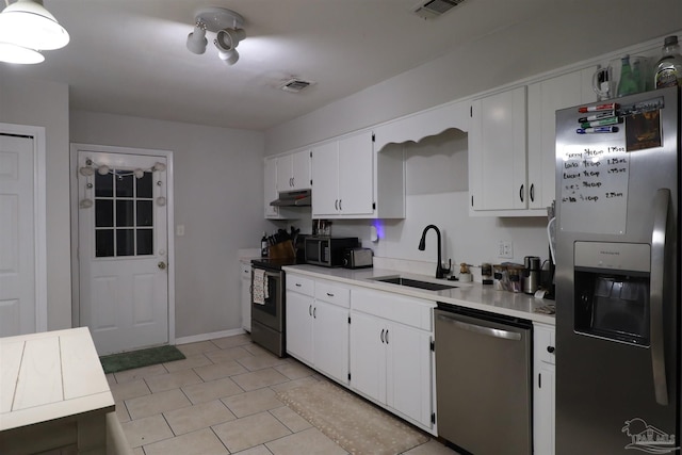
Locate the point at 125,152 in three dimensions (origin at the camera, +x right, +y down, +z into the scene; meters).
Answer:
(-2.30, -0.79, 4.42)

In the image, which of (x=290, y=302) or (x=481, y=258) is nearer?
(x=481, y=258)

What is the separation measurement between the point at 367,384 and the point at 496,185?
1.67 m

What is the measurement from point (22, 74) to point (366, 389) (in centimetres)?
351

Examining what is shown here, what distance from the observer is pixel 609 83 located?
1833 mm

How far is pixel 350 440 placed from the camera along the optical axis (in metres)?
2.60

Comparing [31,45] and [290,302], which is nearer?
[31,45]

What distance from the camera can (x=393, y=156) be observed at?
11.6ft

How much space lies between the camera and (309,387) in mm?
3430

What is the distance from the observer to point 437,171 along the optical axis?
10.7 feet

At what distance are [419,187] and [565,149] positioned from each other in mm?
1692

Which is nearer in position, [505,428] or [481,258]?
[505,428]

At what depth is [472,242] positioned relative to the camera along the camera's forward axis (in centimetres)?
302

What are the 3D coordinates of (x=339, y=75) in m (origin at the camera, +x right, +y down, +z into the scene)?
(-0.01, -1.19, 3.24)

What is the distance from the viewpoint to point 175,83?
341cm

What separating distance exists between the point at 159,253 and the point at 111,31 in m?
2.68

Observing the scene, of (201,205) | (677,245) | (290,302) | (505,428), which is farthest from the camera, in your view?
(201,205)

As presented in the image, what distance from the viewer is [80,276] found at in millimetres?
4203

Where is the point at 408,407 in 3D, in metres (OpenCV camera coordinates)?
(0.44, 1.16, 2.68)

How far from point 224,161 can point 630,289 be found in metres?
4.36

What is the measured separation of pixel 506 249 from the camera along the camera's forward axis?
2783 millimetres

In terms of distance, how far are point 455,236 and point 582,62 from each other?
4.68 ft

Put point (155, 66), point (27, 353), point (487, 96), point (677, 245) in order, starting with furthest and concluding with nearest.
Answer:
point (155, 66), point (487, 96), point (27, 353), point (677, 245)
